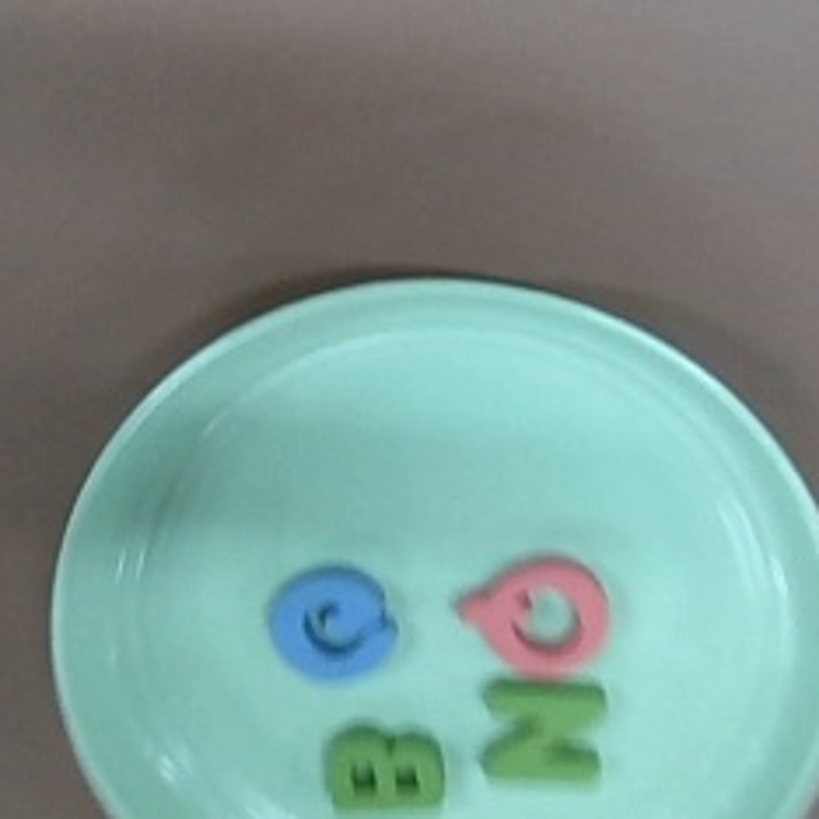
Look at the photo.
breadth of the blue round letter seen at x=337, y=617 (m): 0.032
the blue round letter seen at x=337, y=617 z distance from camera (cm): 35.6
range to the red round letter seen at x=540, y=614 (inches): 14.0
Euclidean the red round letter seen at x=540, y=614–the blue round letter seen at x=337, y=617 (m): 0.053
